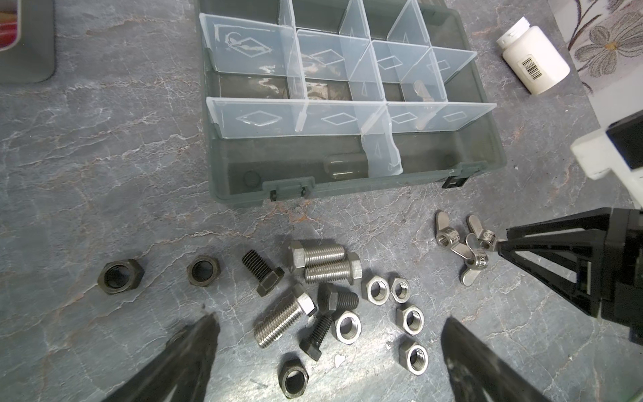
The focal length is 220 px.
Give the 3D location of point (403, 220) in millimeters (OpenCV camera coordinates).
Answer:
(84, 23, 247)

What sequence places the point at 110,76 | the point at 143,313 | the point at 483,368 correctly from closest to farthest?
1. the point at 483,368
2. the point at 143,313
3. the point at 110,76

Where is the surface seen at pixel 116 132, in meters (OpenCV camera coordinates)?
(-0.171, -0.051, 0.182)

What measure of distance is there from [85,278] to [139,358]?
0.065m

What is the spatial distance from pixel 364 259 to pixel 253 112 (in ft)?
0.529

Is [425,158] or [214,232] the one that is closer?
[214,232]

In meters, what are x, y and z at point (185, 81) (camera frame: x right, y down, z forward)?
(-0.132, -0.102, 0.208)

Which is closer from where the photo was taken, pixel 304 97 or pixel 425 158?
pixel 304 97

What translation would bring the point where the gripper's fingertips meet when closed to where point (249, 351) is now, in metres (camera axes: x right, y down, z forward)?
(-0.062, 0.063, 0.082)

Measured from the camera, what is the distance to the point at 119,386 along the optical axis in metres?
0.151

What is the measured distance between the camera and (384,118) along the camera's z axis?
0.204m

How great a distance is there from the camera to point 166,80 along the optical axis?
20.3 centimetres

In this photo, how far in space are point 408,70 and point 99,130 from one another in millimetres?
299

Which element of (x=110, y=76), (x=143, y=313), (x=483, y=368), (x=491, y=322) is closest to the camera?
(x=483, y=368)

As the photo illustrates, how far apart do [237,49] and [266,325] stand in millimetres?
221

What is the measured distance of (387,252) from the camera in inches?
9.19

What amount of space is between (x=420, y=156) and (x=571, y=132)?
13.35 inches

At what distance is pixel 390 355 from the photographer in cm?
21.1

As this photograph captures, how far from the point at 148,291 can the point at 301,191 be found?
13.3 centimetres

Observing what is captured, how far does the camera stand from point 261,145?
0.216m

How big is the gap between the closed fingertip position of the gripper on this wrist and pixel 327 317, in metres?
0.105

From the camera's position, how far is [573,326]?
0.291 m

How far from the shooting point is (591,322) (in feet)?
0.993

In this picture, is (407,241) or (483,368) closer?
(483,368)

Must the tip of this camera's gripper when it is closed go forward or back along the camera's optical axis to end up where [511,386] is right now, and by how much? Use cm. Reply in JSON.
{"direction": "back", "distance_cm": 3.7}

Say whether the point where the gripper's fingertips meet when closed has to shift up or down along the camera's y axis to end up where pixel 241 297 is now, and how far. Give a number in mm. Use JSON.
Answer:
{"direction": "down", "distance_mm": 25}

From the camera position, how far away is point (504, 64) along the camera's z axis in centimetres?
37.2
